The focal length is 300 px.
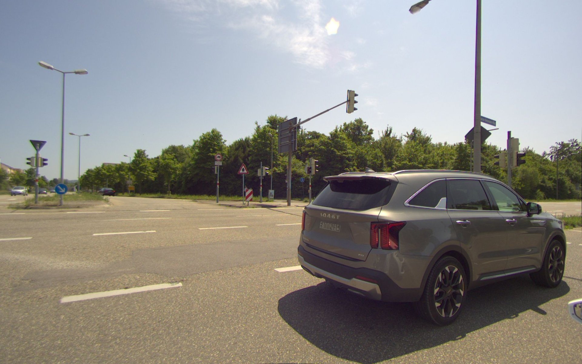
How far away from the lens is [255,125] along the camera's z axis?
47.3 m

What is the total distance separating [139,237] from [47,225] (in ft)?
14.0

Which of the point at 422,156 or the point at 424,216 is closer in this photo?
the point at 424,216

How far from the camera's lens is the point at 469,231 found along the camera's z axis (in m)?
3.56

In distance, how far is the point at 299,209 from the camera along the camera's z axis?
10.2 feet

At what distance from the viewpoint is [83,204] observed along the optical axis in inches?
661

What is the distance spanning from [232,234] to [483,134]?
9.27m

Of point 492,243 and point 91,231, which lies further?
point 91,231

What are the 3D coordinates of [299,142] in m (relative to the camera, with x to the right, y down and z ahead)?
(0.93, -6.51, 47.89)

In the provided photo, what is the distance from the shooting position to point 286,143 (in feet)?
73.3

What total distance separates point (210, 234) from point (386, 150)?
39050mm

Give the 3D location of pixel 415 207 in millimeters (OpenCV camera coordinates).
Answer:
(1325, 246, 3225)

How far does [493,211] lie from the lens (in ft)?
13.3

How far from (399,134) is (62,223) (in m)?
46.1

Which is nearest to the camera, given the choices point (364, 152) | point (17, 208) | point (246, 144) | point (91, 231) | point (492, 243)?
point (492, 243)

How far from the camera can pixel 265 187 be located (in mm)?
41668

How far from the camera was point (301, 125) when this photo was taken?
48344 millimetres

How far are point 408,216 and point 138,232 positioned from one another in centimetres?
800

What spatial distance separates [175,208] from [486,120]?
48.5 feet

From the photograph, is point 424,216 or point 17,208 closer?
point 424,216

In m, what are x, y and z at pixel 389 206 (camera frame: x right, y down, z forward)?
(1.04, 0.23, 3.20)

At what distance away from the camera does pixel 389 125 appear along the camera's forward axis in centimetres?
5070

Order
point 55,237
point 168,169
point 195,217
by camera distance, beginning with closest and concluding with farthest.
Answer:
point 55,237 < point 195,217 < point 168,169
